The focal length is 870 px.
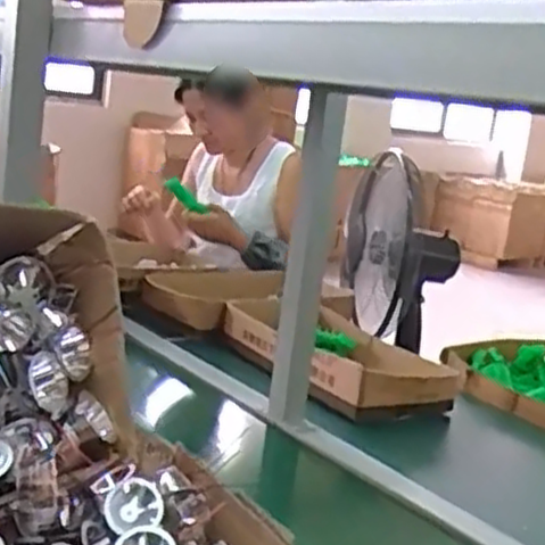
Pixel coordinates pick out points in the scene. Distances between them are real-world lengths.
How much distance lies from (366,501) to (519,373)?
0.380 m

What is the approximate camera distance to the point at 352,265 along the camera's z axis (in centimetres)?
155.7

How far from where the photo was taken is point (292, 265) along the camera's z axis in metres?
1.083

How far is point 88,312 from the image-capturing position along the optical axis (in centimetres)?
62.5

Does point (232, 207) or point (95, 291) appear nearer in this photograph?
point (95, 291)

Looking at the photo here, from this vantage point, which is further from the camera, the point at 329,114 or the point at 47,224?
the point at 329,114

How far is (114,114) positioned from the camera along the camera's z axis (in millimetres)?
2853

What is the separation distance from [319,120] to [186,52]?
353 millimetres

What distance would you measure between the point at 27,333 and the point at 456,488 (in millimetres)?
909

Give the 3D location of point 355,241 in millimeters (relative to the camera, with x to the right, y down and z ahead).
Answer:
(147, -55, 1554)

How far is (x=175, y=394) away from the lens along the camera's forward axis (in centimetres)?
191.9

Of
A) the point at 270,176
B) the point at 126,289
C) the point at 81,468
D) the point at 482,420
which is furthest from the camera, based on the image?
the point at 270,176

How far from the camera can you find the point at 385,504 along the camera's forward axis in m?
1.265

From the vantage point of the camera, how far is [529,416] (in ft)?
4.221

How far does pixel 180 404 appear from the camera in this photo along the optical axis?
1936 millimetres

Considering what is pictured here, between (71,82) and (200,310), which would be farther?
(71,82)

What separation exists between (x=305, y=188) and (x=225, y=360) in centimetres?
45.3

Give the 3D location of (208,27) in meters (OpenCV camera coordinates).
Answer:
(-0.045, -0.172, 0.610)

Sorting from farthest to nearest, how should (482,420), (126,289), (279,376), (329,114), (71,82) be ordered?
(71,82) > (126,289) > (482,420) > (279,376) > (329,114)

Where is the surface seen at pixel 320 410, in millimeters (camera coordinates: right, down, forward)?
(67, 194, 1236)

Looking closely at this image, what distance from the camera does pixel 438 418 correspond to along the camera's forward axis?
1.273 meters

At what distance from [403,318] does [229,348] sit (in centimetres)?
32.1

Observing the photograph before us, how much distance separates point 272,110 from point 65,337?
0.985 meters
